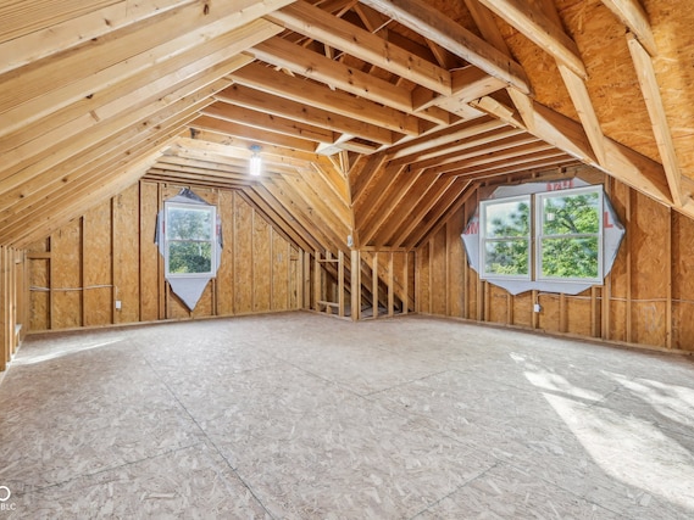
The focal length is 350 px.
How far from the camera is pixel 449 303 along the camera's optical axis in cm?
668

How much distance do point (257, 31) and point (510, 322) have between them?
553 cm

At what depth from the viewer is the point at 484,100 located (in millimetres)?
2829

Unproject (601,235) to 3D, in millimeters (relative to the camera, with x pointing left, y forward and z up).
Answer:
(-3411, 4695, 328)

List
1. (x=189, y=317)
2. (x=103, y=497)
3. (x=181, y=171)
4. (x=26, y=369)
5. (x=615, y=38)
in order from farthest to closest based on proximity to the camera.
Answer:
(x=189, y=317)
(x=181, y=171)
(x=26, y=369)
(x=615, y=38)
(x=103, y=497)

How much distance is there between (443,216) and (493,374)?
3748 mm

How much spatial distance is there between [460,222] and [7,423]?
20.4 ft

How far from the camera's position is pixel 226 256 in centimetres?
689

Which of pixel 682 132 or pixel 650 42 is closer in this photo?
pixel 650 42

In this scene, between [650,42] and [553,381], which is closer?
[650,42]

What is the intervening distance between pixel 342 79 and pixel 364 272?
454 centimetres

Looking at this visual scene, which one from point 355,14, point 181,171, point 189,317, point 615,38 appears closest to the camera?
point 615,38

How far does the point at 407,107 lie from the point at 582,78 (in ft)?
4.26

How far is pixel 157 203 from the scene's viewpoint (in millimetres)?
6194

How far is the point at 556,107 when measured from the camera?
111 inches

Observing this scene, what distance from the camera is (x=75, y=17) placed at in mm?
861

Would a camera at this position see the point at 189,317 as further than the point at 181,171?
Yes

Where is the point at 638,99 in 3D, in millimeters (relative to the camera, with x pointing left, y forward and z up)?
(-1965, 2362, 1085)

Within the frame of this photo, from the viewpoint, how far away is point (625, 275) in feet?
15.2

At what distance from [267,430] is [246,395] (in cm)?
67

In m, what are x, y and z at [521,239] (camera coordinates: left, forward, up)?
(-2.75, 5.53, 0.33)

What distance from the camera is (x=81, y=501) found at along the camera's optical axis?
5.30 ft

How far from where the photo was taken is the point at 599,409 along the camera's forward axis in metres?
2.58
